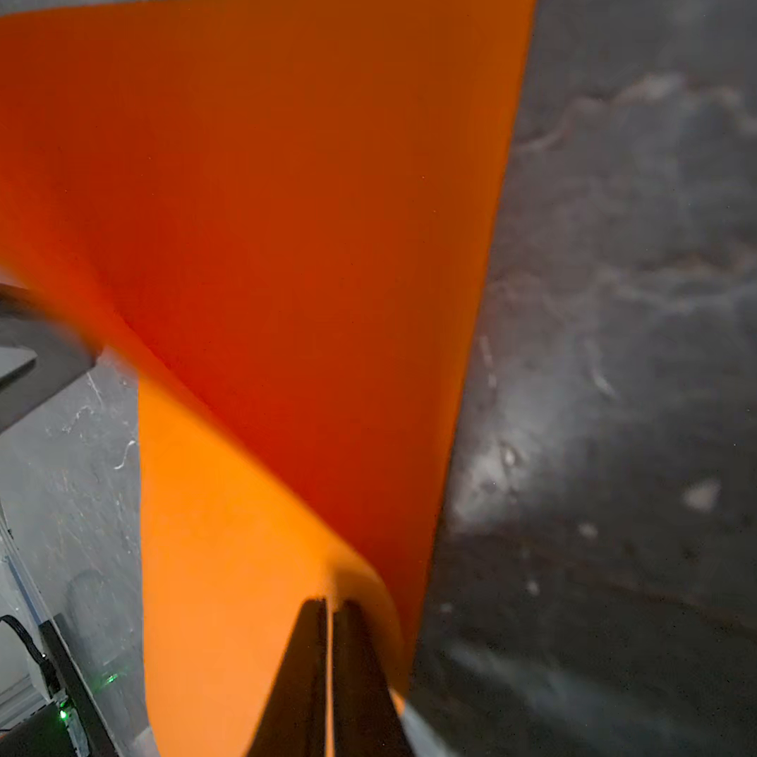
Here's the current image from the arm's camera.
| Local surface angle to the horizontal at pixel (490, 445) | 0° |
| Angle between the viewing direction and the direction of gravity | 44° |
